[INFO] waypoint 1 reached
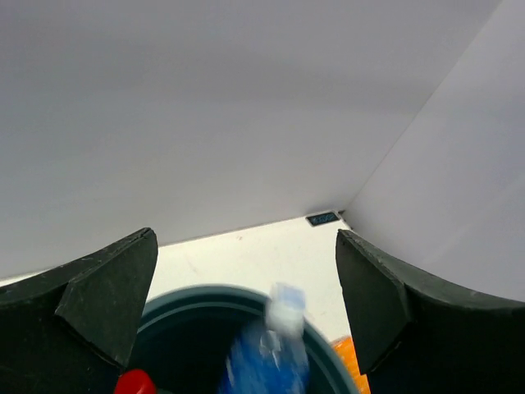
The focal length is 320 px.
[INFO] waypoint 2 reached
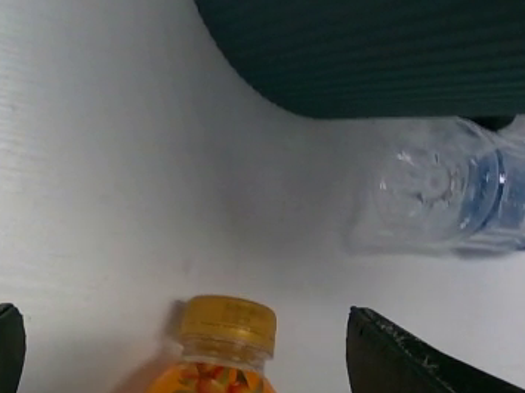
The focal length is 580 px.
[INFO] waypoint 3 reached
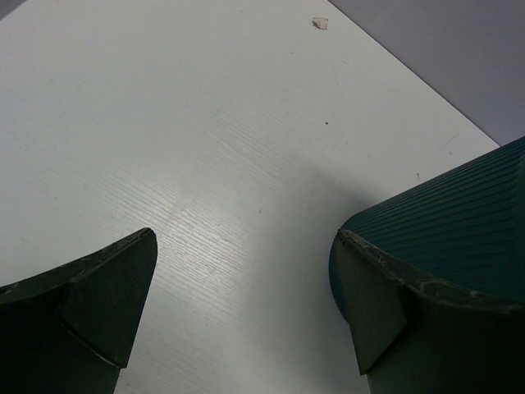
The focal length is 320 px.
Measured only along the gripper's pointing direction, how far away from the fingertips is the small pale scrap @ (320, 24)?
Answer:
approximately 41.8cm
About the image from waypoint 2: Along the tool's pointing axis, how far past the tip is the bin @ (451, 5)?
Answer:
approximately 7.2cm
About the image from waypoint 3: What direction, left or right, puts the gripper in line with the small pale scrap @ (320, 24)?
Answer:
right
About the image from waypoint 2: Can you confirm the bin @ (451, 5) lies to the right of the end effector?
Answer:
yep
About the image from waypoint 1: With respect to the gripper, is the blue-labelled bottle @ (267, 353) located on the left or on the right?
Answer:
right
